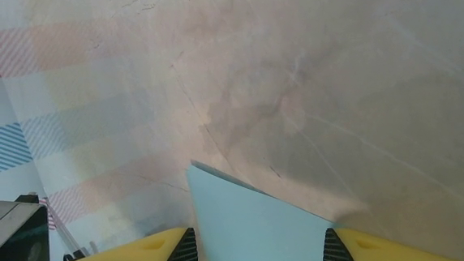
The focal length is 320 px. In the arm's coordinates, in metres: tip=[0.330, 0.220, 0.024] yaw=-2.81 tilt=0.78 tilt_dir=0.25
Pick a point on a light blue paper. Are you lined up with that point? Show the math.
Light blue paper: pixel (264, 243)
Going straight down, the gripper lands at: (293, 218)
Error right in the picture ≈ -0.013 m
Error up in the picture ≈ -0.020 m
Picture right, in the arm's axes = (cos(yaw), sin(yaw)) = (cos(-2.81), sin(-2.81)) = (-0.946, -0.326)
Picture up, in the arm's axes = (-sin(yaw), cos(yaw)) = (0.326, -0.946)
Move = error right · picture right + error up · picture up = -0.013 · (-0.946, -0.326) + (-0.020) · (0.326, -0.946) = (0.006, 0.023) m
Target = tip + move = (0.330, 0.220) + (0.006, 0.023) = (0.336, 0.243) m
Length of the move = √(0.006² + 0.023²) = 0.024 m
Lined up (within 0.02 m)? 0.024 ≥ 0.02, so no
